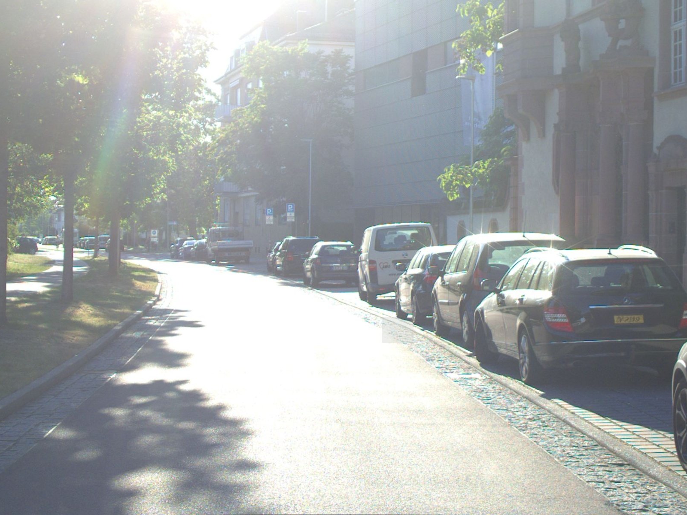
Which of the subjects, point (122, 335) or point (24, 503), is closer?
point (24, 503)

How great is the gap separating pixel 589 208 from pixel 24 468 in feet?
86.0

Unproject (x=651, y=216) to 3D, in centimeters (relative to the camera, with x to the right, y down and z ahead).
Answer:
(647, -85, 3097)

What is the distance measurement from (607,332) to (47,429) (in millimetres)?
6027

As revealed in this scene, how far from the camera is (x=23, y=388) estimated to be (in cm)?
1393

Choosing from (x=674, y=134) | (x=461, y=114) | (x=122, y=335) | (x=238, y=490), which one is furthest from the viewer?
(x=461, y=114)

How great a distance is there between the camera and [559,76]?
37.4 meters

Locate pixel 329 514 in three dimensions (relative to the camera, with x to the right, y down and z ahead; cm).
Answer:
(-8, 142, 820)

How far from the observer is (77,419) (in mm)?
12421

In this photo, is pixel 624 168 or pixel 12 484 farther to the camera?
pixel 624 168

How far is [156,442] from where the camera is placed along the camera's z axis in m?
11.0

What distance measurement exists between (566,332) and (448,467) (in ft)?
17.3

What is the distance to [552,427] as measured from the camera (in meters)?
12.5

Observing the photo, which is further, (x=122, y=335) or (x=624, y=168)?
(x=624, y=168)

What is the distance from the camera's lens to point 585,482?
9.44 metres

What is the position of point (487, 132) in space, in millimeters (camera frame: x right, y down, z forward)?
(5662, -4856, 57674)

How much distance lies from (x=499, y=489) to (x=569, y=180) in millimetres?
28556

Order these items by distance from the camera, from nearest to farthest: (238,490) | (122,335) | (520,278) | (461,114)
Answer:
(238,490) → (520,278) → (122,335) → (461,114)

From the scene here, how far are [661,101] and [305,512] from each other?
2456 centimetres

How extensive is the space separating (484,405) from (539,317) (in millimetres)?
1570

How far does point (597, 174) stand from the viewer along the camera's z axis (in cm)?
3434

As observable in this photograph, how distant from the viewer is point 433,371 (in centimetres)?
1761

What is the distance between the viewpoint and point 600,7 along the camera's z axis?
115 feet
